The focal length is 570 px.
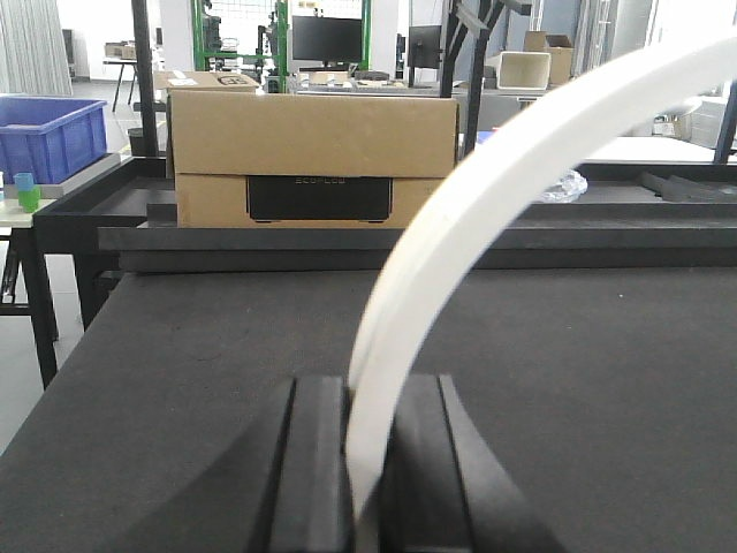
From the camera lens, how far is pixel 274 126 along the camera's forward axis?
90.3 cm

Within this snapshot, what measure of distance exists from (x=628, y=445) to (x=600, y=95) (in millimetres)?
604

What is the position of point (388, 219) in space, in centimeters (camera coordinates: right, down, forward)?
(5.5, -5.4, 97.3)

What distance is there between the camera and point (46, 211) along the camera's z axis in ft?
4.241

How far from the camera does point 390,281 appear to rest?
91mm

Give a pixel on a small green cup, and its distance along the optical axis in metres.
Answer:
[25,190], 1.289 metres

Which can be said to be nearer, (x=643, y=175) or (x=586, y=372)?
(x=586, y=372)

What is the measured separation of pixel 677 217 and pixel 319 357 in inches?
39.11

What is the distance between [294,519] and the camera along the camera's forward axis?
71mm

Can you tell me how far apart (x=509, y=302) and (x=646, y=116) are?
83.4 cm

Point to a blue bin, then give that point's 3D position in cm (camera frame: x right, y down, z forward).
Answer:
(46, 137), at (-75.7, -27.7, 140.3)

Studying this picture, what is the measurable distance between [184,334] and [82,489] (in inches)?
10.78

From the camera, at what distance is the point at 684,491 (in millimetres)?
530

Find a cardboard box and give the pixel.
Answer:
(312, 151)

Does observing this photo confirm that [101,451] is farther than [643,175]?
No

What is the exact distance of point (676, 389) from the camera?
68.4 cm

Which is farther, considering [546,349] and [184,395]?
[546,349]

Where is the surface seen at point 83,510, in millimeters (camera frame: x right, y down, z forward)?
(-231, 220, 487)

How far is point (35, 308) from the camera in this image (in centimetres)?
136.0

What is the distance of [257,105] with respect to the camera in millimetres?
893
